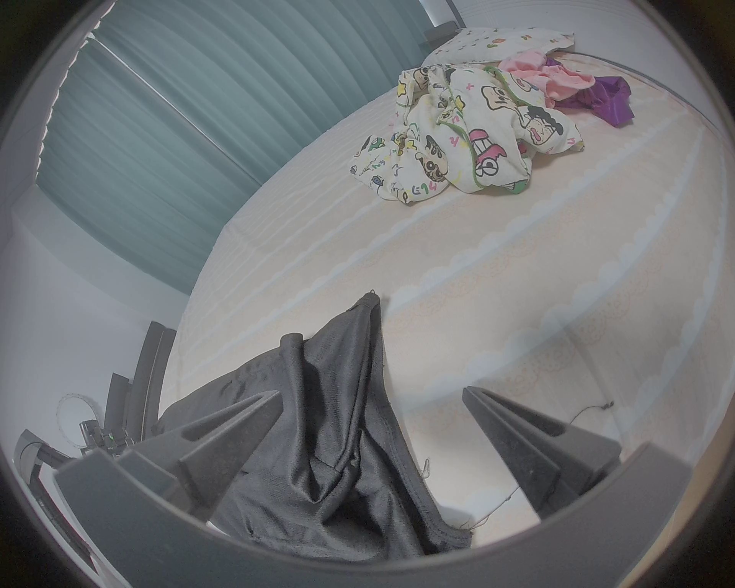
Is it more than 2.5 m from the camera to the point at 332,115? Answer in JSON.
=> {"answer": false}
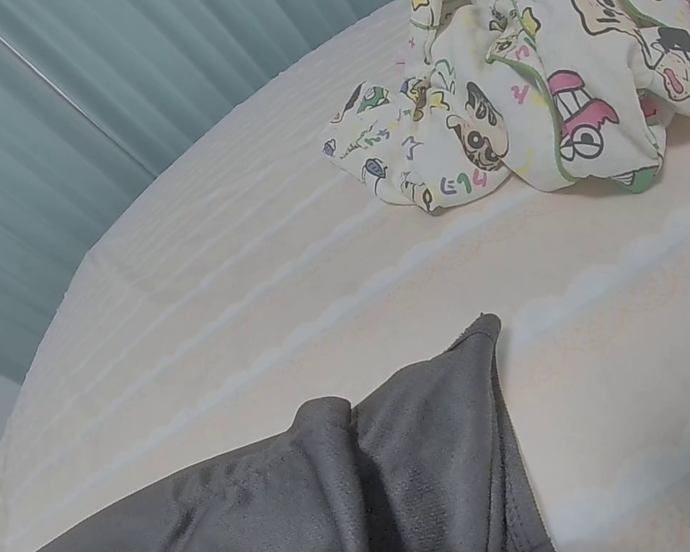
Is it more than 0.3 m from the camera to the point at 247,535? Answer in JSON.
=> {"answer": false}
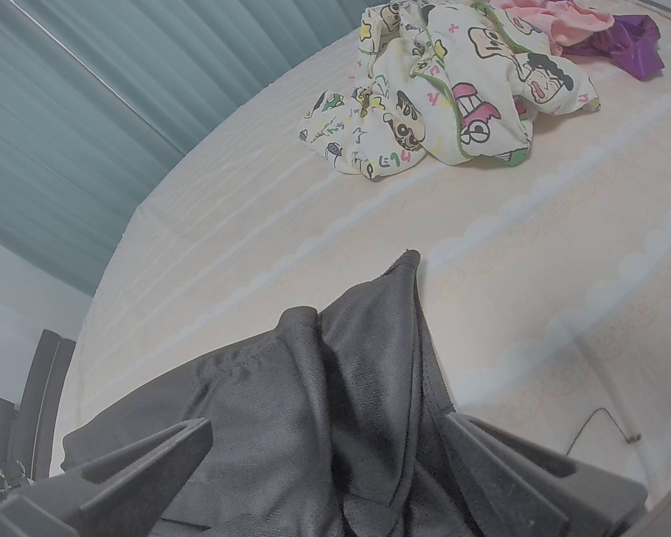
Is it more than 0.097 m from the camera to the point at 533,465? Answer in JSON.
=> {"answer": false}
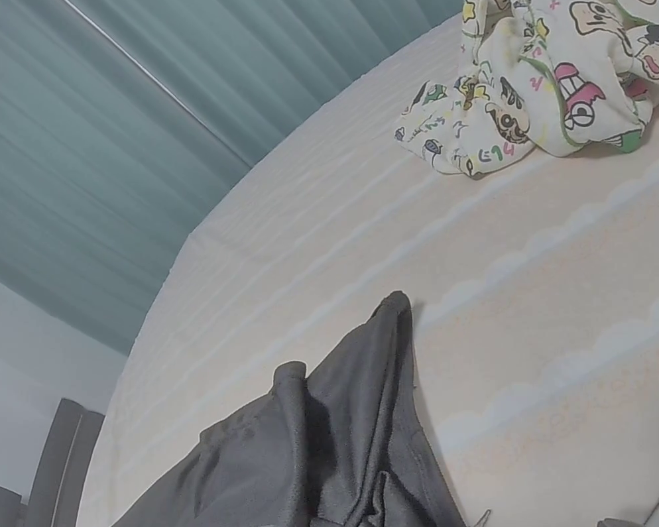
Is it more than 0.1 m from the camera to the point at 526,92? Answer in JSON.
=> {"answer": true}
